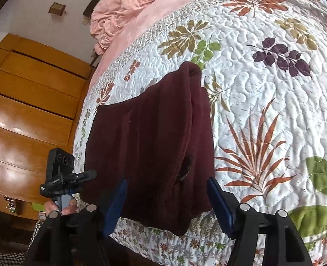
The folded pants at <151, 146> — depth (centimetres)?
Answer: Maybe 15.5 centimetres.
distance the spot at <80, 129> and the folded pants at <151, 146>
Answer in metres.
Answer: Roughly 0.718 metres in a straight line.
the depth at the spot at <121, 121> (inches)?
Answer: Maybe 9.1 inches.
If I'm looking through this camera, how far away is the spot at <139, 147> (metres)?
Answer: 0.173 metres from the camera.
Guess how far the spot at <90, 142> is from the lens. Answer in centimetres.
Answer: It's about 28.4 centimetres away.
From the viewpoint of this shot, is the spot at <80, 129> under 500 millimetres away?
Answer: No.
